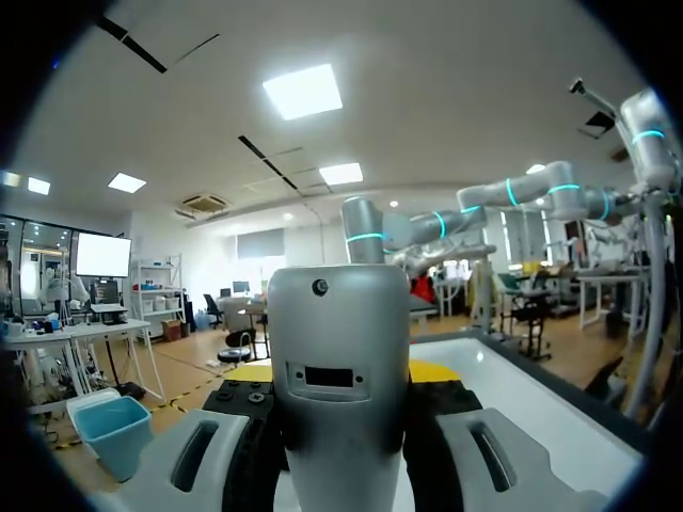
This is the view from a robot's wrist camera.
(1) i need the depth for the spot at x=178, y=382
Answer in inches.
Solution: Roughly 65.1 inches from the viewpoint.
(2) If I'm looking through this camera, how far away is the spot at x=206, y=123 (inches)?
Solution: I'd say 64.1 inches.
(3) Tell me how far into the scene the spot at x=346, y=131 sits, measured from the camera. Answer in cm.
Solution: Around 227.1 centimetres.
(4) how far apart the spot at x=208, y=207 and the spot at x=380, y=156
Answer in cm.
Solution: Roughly 334.8 centimetres in a straight line.
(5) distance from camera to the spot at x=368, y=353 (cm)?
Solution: Roughly 6.6 centimetres from the viewpoint.
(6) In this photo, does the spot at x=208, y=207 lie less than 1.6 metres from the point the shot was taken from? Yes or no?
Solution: No
